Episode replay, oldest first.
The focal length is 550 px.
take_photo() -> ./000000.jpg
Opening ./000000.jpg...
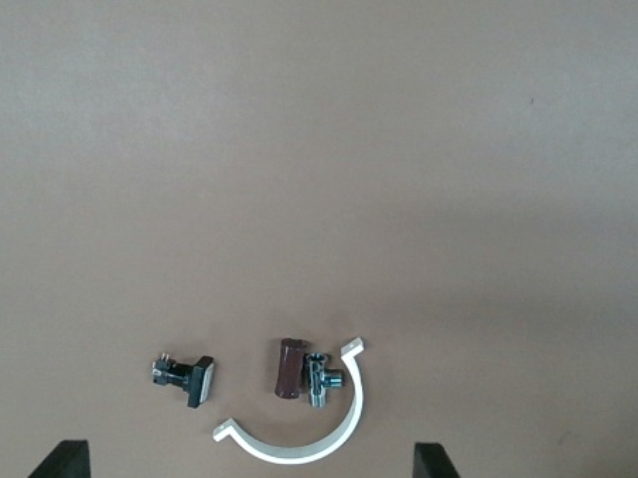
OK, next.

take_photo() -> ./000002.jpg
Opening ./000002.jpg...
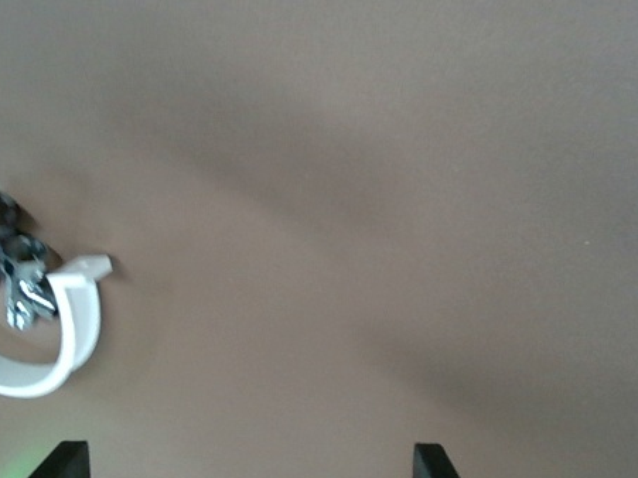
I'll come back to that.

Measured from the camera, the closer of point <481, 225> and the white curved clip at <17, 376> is point <481, 225>.
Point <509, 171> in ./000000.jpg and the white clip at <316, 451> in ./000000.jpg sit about 37 cm from each other.
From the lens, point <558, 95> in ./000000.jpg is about 58 cm away.
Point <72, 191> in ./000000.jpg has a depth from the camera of 57 cm.
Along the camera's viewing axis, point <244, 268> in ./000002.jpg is 28 cm out.
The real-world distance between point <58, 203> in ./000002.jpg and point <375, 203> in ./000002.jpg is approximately 18 cm.
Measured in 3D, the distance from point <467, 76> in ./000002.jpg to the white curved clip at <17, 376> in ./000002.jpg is 33 cm.
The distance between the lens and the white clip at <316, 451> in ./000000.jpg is 61 cm.
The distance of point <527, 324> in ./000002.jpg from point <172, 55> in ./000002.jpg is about 20 cm.
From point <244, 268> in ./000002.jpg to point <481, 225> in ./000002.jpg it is 12 cm.
